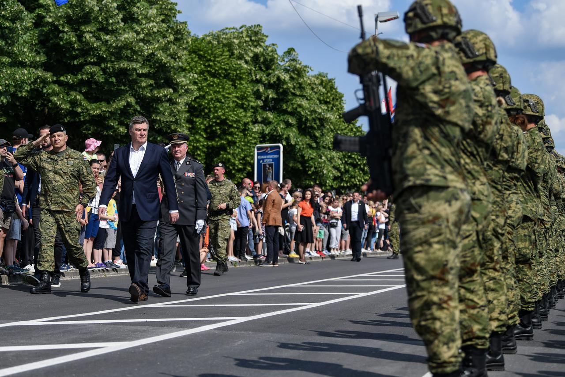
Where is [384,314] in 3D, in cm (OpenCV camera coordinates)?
(126, 155, 1009)

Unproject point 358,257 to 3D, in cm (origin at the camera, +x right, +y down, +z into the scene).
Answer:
(238, 217, 2552)

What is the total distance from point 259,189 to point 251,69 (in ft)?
116

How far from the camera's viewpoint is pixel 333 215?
27.4 metres

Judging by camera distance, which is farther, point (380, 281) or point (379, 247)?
point (379, 247)

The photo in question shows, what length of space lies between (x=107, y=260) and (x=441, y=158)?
499 inches

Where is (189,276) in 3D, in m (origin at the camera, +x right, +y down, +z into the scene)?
(-1.39, 1.31, 12.20)

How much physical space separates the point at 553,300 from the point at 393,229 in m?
13.5

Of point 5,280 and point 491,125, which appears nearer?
point 491,125

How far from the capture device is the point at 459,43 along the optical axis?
5805 millimetres

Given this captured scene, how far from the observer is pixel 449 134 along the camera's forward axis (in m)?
4.88

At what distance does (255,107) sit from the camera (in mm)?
58062

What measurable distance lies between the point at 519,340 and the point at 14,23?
2786cm

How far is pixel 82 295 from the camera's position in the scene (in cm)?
1157

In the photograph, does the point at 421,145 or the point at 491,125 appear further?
the point at 491,125

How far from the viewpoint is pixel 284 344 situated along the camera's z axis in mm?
7289

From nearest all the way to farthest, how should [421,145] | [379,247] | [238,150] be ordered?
[421,145], [379,247], [238,150]

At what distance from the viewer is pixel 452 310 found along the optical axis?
4.68 metres

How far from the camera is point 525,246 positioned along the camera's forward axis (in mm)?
8227

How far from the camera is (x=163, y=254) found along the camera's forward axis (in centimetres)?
1165

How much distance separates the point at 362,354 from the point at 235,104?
46.4m

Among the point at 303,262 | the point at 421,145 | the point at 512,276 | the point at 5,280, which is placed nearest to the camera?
the point at 421,145

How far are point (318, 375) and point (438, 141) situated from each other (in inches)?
80.5
